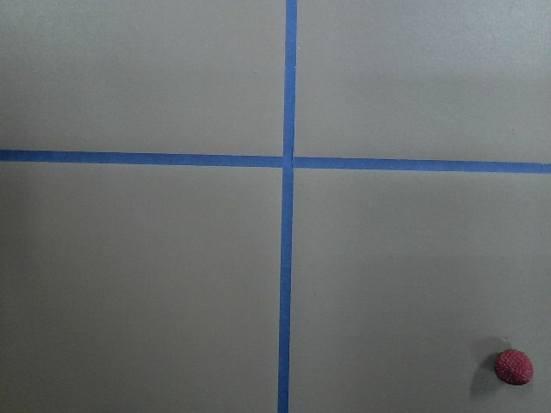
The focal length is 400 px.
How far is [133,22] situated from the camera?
0.35m

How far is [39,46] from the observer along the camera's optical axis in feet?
1.14

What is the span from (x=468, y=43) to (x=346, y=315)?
0.881 feet

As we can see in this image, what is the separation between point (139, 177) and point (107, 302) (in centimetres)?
11.5

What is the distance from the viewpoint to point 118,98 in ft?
1.15

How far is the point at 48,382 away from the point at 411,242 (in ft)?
1.15

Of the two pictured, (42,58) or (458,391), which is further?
(458,391)

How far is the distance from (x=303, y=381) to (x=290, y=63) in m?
0.29

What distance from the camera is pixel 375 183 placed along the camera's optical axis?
1.181 ft

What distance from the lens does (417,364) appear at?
14.45 inches

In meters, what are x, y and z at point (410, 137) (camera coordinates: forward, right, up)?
(0.360, 0.121, 0.064)

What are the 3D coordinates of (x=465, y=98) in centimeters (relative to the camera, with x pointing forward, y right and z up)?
(36.0, 17.1, 10.0)

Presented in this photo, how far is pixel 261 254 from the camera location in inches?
14.11

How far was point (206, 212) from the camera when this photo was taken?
355 mm

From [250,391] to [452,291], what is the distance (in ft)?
0.67

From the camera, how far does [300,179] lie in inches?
14.08

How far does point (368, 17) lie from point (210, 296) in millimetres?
285

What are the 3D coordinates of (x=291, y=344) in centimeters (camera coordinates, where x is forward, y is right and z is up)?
(36.2, 1.4, -12.3)

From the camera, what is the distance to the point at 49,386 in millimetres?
356
